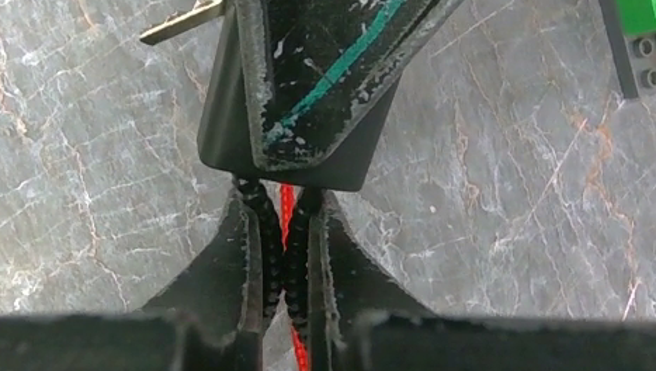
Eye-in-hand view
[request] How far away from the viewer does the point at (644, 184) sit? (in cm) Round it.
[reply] 32
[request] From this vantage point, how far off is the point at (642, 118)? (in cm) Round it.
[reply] 32
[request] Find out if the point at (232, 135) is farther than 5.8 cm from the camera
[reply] Yes
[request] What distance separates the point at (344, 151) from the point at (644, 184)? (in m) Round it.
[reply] 0.26
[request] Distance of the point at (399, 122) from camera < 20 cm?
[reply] No
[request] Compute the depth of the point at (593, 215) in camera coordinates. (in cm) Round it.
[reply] 31
